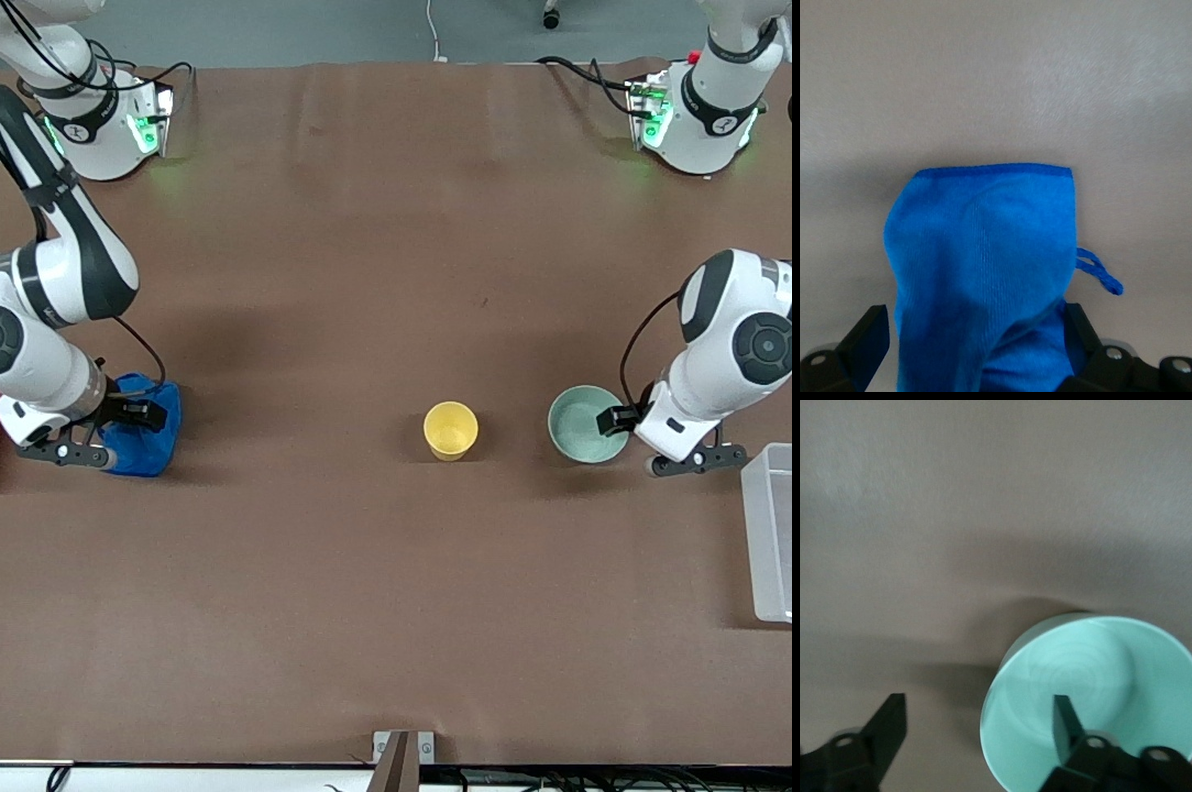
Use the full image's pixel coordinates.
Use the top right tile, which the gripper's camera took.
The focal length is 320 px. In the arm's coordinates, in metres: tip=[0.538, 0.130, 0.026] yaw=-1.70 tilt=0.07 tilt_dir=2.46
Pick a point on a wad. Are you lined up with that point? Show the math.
Wad: pixel (979, 262)
Where the gripper would land: (976, 312)
Error right in the picture ≈ 0.003 m
Error up in the picture ≈ 0.030 m
Picture right, in the arm's axes = (cos(yaw), sin(yaw)) = (cos(-1.70), sin(-1.70)) = (-0.129, -0.992)
Picture up, in the arm's axes = (-sin(yaw), cos(yaw)) = (0.992, -0.129)
Move = error right · picture right + error up · picture up = 0.003 · (-0.129, -0.992) + 0.030 · (0.992, -0.129) = (0.029, -0.007) m
New position = tip + move = (0.538, 0.130) + (0.029, -0.007) = (0.567, 0.123) m
Length of the move = √(0.029² + (-0.007)²) = 0.030 m
Lined up (within 0.02 m)? 0.030 ≥ 0.02, so no
